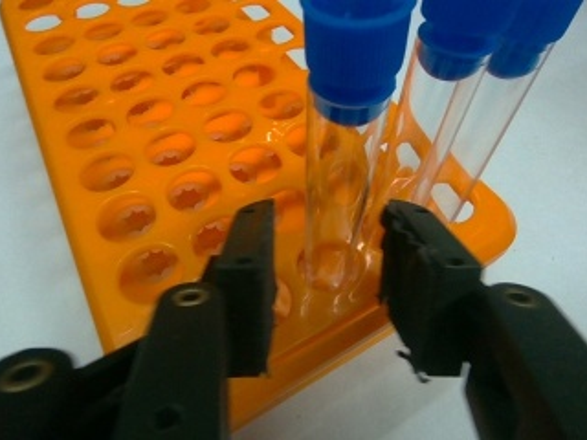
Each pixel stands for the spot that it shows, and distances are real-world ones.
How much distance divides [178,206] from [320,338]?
62 mm

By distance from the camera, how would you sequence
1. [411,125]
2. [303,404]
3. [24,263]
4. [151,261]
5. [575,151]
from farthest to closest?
[575,151] > [24,263] > [303,404] > [151,261] > [411,125]

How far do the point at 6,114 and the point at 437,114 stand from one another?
0.798ft

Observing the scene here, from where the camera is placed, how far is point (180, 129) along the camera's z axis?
14.8 centimetres

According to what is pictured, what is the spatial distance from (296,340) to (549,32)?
0.087 meters

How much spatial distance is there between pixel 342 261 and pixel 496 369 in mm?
38

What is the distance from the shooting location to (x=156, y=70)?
169mm

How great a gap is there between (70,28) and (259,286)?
0.186 m

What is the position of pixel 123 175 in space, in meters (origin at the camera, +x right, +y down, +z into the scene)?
(-0.059, -0.016, 0.137)

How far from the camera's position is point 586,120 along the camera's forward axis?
0.221 meters

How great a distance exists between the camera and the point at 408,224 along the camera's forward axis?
0.087 metres

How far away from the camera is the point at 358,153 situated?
66 millimetres

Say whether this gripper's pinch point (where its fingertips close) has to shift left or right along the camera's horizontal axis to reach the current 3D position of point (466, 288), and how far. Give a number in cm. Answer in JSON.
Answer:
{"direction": "right", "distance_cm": 2.2}

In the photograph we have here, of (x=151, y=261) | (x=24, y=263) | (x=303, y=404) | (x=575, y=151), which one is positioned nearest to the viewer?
(x=151, y=261)

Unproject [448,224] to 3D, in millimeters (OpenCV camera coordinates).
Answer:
(48, 1, 123)

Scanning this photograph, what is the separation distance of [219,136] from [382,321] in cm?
8.8

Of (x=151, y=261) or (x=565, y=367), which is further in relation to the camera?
(x=151, y=261)

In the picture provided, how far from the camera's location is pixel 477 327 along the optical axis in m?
0.070

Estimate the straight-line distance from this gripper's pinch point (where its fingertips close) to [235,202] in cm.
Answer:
3.4

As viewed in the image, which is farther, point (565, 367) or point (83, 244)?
point (83, 244)

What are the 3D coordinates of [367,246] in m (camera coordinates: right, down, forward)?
(0.019, 0.007, 0.102)

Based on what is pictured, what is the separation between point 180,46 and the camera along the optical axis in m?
0.179

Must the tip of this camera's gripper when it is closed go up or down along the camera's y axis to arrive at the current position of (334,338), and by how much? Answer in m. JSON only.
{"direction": "down", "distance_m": 0.023}

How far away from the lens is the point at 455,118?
0.083 meters

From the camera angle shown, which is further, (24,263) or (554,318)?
(24,263)

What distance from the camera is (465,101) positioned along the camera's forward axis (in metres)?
0.080

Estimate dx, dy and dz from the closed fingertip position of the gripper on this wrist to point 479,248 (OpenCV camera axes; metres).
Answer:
(0.046, 0.001, 0.004)
